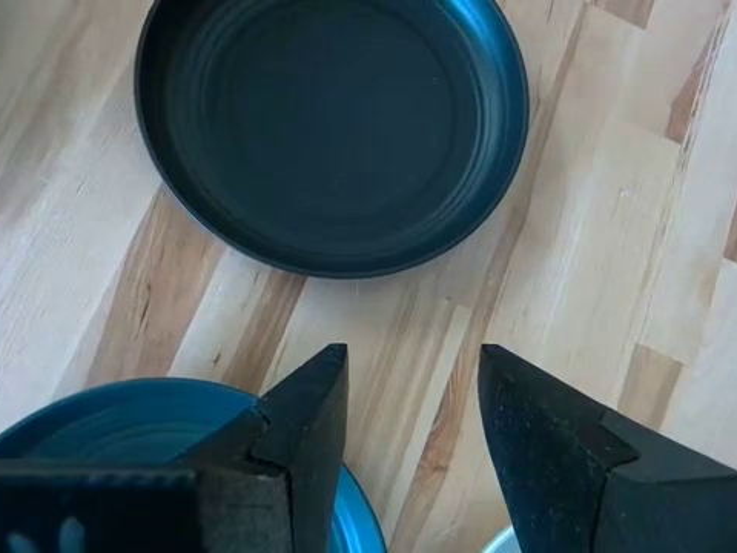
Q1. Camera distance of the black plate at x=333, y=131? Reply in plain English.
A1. About 266 mm.

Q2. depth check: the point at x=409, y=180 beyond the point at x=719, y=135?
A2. No

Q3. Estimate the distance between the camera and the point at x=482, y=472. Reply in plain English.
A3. Approximately 254 mm.

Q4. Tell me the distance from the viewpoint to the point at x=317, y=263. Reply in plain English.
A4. Looks like 236 mm.

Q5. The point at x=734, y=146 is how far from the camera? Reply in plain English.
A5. About 306 mm from the camera.

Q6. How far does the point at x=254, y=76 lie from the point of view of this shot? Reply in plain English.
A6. Its depth is about 265 mm.

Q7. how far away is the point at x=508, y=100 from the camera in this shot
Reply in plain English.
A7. Looks like 268 mm.

